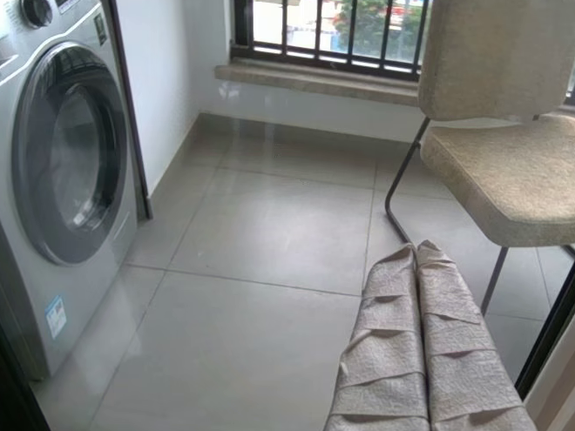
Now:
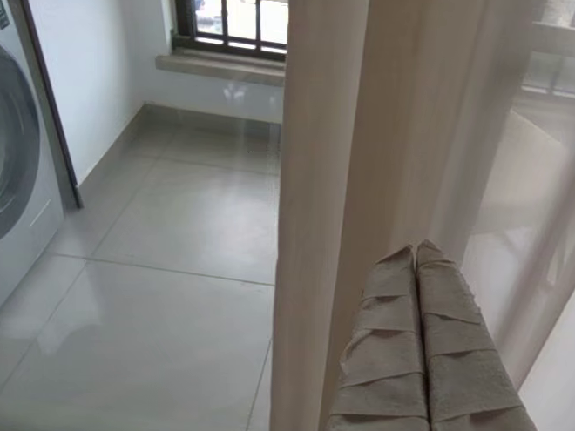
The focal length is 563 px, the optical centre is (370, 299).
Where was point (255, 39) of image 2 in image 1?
[314, 48]
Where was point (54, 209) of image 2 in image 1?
[132, 220]
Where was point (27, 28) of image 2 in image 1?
[116, 42]
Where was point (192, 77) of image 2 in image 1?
[250, 86]
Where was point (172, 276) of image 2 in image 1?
[250, 286]
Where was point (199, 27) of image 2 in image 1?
[256, 36]
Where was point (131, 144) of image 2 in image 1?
[190, 153]
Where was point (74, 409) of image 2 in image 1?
[176, 422]
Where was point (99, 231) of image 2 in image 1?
[172, 241]
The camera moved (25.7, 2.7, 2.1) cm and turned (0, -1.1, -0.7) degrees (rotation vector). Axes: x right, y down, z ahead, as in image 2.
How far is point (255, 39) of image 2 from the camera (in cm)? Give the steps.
Match in image 1: (314, 48)
Lens distortion: small
With the camera's turn undone = (314, 48) rotated by (0, 1.1, 0.7) degrees = (328, 48)
Shift in x = 328 − 255 = 73 px
Pixels from centre = 328 − 370 = -42 px
Depth = (focal length × move right − pixels from centre × move ahead) / shift = (563 × 25.7 − (-42) × 2.1) / 73 = (14469.1 − (-88.2)) / 73 = 14557.3 / 73 = 199.4 cm
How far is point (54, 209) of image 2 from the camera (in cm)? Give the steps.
Match in image 1: (132, 220)
Lens distortion: small
With the camera's turn undone = (132, 220) rotated by (0, 1.1, 0.7) degrees = (146, 218)
Shift in x = 146 − 54 = 92 px
Pixels from centre = 146 − 370 = -224 px
Depth = (focal length × move right − pixels from centre × move ahead) / shift = (563 × 25.7 − (-224) × 2.1) / 92 = (14469.1 − (-470.4)) / 92 = 14939.5 / 92 = 162.4 cm
